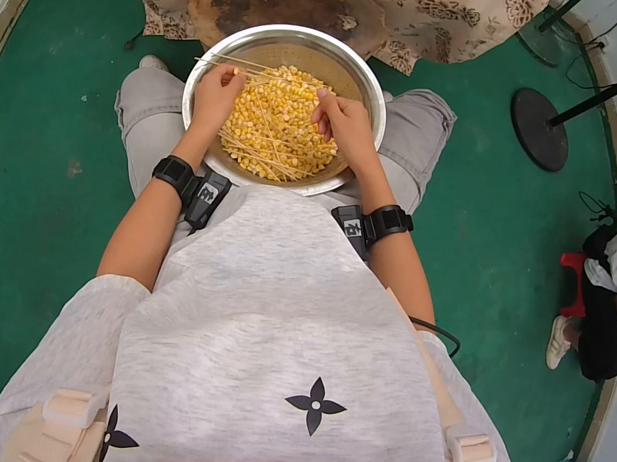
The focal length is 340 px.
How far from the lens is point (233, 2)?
0.677 metres

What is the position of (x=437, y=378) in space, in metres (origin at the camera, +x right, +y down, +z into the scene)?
(0.107, 0.117, 0.238)

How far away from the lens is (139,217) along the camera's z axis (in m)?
0.335

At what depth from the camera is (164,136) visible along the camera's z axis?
1.502 feet

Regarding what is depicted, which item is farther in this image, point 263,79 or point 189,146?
point 263,79

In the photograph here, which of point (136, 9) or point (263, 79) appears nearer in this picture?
point (263, 79)

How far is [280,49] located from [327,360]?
0.518m

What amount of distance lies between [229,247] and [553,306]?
155.0 cm

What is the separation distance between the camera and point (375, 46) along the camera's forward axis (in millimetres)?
720

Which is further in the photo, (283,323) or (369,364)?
(283,323)

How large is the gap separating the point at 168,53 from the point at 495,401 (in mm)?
1889

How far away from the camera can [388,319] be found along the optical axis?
0.256 m

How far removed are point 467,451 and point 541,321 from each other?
1433 mm

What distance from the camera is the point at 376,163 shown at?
1.363 ft

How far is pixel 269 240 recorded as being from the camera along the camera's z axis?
352 millimetres

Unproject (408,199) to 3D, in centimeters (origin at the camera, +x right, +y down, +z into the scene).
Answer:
(15.4, -4.8, 50.1)

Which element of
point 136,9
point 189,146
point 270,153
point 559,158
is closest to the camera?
point 189,146

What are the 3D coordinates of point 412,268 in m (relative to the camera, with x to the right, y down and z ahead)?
(0.124, 0.044, 0.385)

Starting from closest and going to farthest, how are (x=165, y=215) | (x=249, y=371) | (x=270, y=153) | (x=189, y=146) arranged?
1. (x=249, y=371)
2. (x=165, y=215)
3. (x=189, y=146)
4. (x=270, y=153)

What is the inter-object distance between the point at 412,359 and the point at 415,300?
0.162 metres

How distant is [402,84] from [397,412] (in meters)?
1.223

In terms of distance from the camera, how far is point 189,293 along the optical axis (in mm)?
271

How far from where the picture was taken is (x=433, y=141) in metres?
0.543
